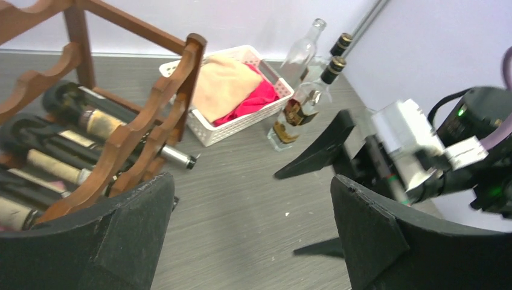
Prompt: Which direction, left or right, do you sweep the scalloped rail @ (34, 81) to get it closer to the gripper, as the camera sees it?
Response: right

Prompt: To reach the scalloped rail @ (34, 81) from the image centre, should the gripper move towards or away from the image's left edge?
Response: towards

